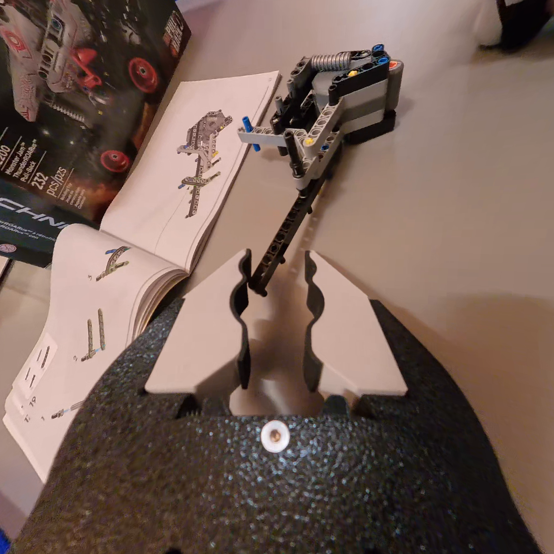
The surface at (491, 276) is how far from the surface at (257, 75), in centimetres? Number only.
25.0
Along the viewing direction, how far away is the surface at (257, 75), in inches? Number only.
8.6
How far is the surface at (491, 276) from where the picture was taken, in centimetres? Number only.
11.9
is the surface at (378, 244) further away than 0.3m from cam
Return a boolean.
false
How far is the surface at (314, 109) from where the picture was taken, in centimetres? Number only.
15.6
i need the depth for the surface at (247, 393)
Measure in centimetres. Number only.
14.4
